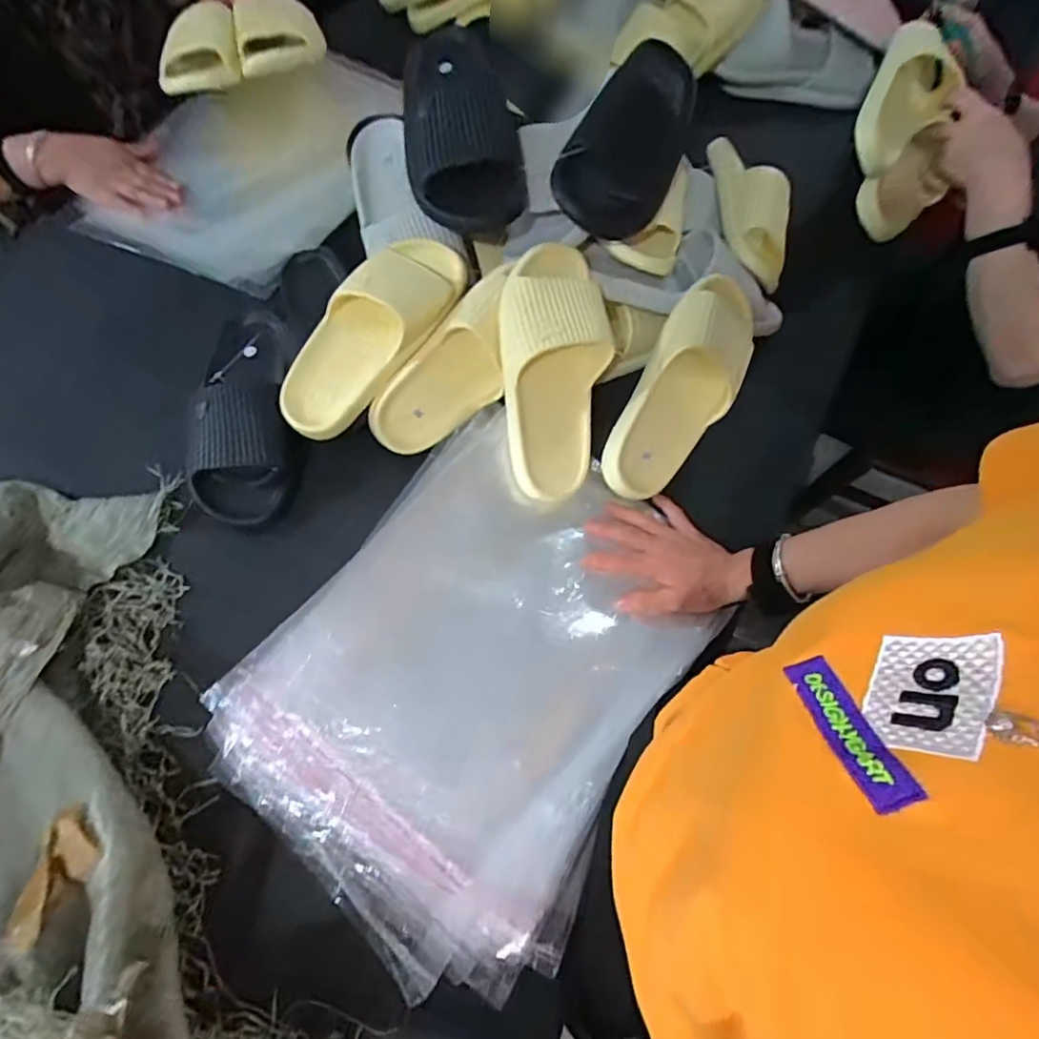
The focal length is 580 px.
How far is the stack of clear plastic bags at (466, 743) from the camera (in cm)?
51.1
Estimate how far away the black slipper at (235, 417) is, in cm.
62.6
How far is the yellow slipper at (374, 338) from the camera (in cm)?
59.0
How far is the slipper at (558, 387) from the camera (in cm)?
58.1
